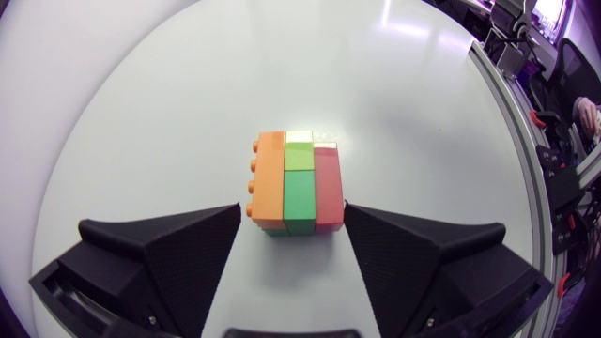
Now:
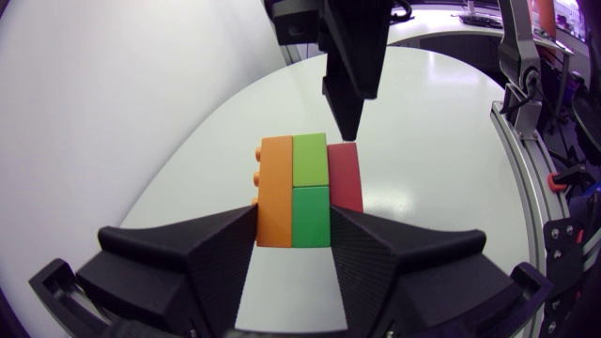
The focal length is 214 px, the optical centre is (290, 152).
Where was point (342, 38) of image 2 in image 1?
moved
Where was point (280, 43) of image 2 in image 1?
out of view
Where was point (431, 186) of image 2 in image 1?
[431, 92]
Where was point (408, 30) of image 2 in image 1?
out of view
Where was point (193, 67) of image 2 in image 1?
out of view
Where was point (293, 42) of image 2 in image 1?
out of view
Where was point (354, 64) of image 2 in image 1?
moved
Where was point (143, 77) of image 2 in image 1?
out of view
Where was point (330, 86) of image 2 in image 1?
out of view
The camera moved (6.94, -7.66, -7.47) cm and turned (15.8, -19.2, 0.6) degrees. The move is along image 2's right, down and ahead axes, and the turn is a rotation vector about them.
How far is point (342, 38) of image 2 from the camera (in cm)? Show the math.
Same point in image 1: it moved, so can't triangulate
Estimated depth ≈ 11.4 cm
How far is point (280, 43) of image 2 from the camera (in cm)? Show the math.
Same point in image 1: out of view, so can't triangulate
Estimated depth ≈ 20.5 cm
